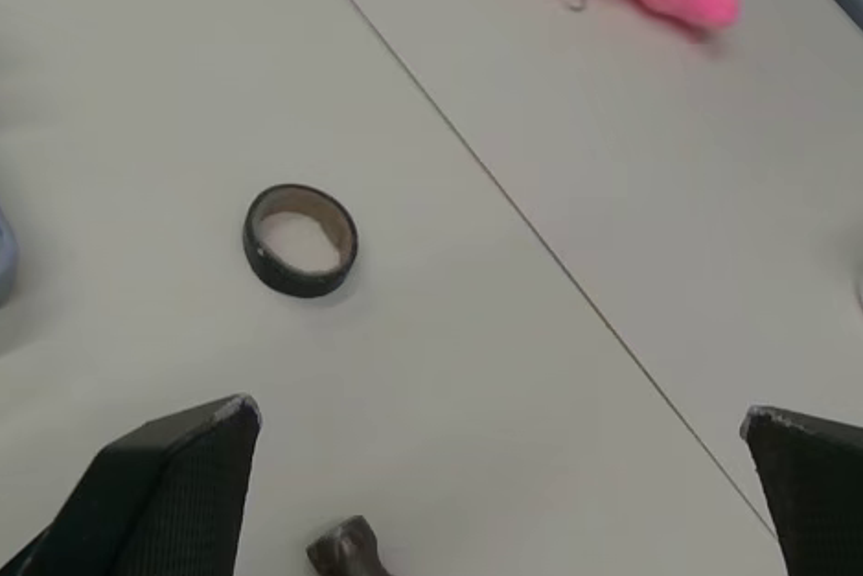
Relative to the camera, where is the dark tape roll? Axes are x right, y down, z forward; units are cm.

(-6.2, -6.5, 26.6)

